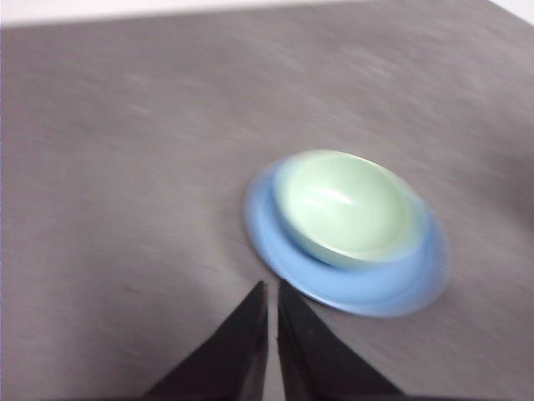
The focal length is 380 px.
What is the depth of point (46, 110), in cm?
49.9
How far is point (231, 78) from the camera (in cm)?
60.4
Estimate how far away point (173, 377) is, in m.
0.073
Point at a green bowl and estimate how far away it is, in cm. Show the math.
Location: (345, 208)
Edge pixels: (286, 222), (409, 189)
Size in the image = √((409 − 286)² + (222 − 189)²) = 127 px
True size ≈ 14.1 cm
Depth = focal length × true size / size in the image = 380 × 14.1 / 127 = 42.2 cm
